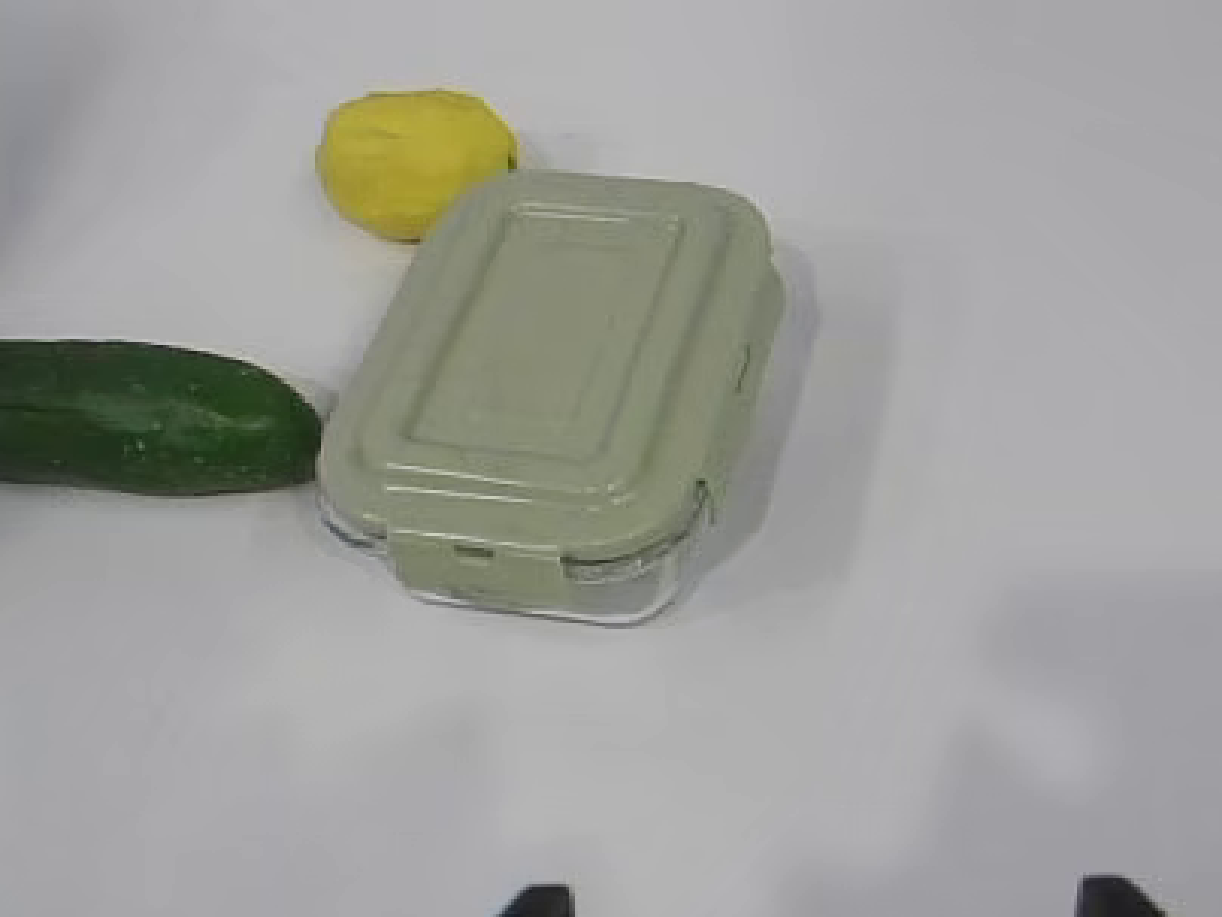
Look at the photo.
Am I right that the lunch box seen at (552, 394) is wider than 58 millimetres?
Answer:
yes
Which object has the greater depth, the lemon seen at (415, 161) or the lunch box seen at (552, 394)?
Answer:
the lemon
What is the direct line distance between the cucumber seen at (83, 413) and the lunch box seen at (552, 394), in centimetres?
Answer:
14.5 centimetres
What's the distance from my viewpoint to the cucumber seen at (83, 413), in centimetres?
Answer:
43.5 centimetres
